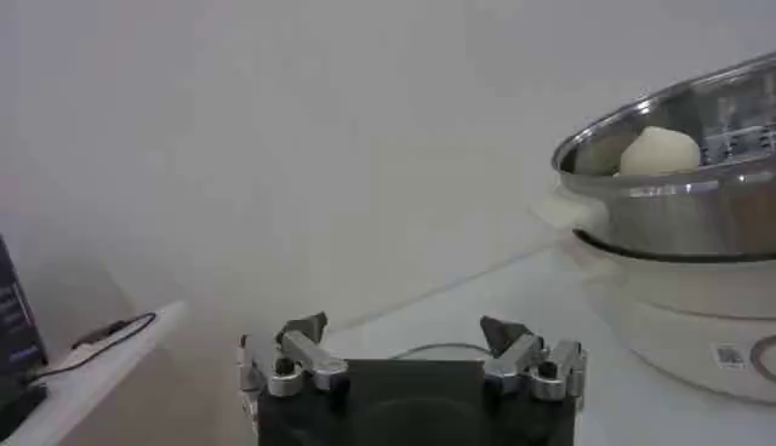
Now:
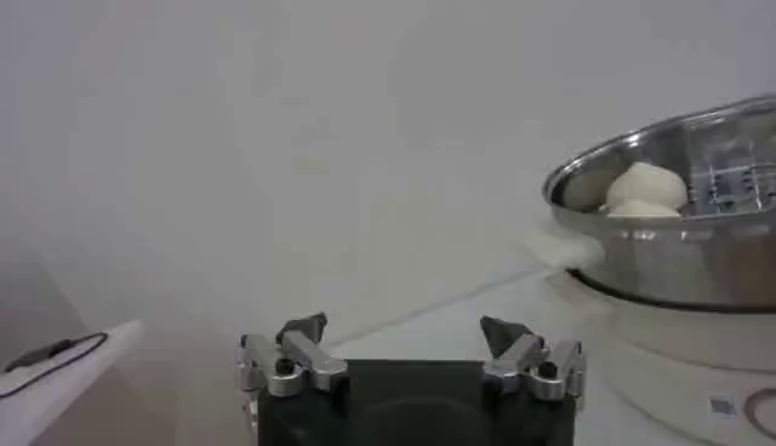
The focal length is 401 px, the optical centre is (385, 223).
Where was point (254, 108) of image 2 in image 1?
[275, 98]
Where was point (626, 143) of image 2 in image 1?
[636, 110]
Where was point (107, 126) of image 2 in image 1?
[141, 124]
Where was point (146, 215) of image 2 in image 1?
[181, 205]
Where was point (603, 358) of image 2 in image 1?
[617, 318]
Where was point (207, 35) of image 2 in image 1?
[228, 31]
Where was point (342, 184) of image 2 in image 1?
[362, 167]
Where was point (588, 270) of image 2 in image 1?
[594, 231]
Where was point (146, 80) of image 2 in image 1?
[174, 78]
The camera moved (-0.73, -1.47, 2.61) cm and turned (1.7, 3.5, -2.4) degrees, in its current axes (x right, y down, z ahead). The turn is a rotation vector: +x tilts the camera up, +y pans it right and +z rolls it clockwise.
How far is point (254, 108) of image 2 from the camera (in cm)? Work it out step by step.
Same point in image 1: (275, 98)
Lens distortion: small
Without the rotation = (275, 98) rotated by (-1.7, -3.5, 2.4) degrees = (254, 104)
Shift in y = 104 − 108 = -4 px, too small to triangulate
Depth by eye ≈ 61.0 cm
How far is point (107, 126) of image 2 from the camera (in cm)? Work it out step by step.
Same point in image 1: (141, 124)
Lens distortion: small
Without the rotation = (141, 124) rotated by (-1.7, -3.5, 2.4) degrees = (112, 122)
Shift in x = 112 − 107 = 5 px, too small to triangulate
Depth by eye ≈ 61.3 cm
